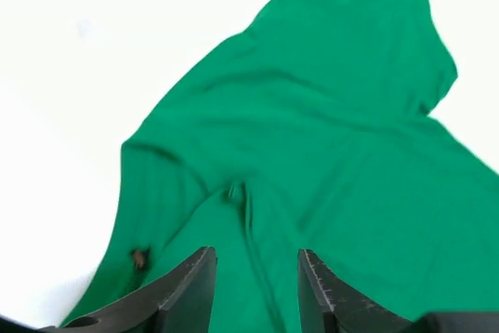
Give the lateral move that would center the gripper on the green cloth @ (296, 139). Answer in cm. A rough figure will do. Right: 3 cm
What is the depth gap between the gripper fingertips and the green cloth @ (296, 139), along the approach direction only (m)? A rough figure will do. 0.16 m
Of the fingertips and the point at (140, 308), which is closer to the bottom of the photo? The point at (140, 308)
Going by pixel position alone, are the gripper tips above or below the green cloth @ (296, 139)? Below
